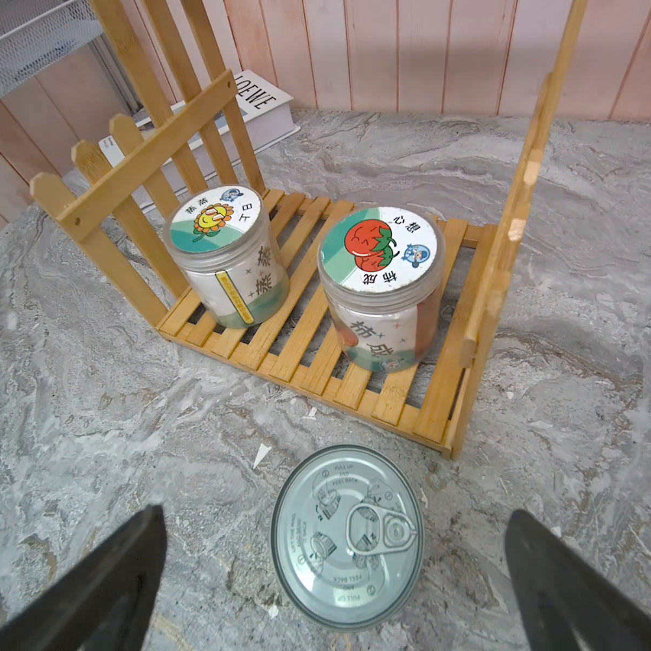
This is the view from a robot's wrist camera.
hmm, the tomato jar at (381, 254)... left of my hand or right?
right
Along the approach direction, how far must the gripper still advance to reach the tomato jar at (381, 254)? Report lengths in mm.
168
